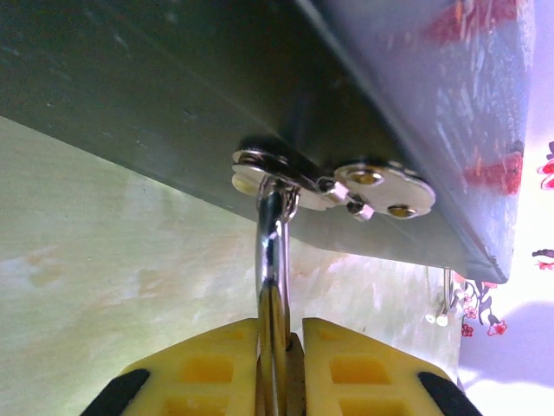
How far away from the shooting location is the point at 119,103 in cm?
6.1

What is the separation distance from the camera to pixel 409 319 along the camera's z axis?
309 mm

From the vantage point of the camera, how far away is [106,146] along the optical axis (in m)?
0.084

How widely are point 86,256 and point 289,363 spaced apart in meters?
0.062

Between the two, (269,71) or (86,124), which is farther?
(86,124)

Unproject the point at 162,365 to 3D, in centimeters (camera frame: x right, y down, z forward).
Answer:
(-2.2, 3.1, 6.6)

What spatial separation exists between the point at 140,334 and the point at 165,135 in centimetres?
6.9

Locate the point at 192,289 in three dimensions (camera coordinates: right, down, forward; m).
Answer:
(-0.030, 0.029, 0.121)

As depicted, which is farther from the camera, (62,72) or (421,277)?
(421,277)

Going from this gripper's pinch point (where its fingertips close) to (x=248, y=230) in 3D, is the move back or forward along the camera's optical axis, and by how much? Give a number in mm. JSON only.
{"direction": "forward", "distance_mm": 46}

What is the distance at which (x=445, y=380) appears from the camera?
0.198 feet

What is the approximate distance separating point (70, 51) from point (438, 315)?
42.5cm

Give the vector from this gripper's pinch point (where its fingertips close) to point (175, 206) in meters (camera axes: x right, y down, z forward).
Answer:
(-0.035, -0.030, 0.019)

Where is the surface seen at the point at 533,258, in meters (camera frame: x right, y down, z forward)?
(0.390, 0.077, 0.511)

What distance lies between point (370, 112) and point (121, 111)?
0.150 ft

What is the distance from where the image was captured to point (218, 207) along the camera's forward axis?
12.8 cm

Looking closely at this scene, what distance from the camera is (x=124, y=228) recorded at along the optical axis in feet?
0.330

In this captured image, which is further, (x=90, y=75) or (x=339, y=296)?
(x=339, y=296)

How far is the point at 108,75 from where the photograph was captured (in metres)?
0.053

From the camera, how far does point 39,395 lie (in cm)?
8.6

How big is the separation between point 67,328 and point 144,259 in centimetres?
2.7

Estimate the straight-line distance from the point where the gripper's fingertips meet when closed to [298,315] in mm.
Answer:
82

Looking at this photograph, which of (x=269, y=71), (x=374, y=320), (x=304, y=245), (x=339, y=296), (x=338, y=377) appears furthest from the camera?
(x=374, y=320)

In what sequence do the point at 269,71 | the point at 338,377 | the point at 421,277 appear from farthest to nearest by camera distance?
the point at 421,277 → the point at 338,377 → the point at 269,71

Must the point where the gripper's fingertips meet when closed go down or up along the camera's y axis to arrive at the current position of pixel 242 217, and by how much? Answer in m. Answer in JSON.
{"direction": "up", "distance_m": 0.026}

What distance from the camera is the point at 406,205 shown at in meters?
0.070

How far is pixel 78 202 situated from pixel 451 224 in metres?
0.096
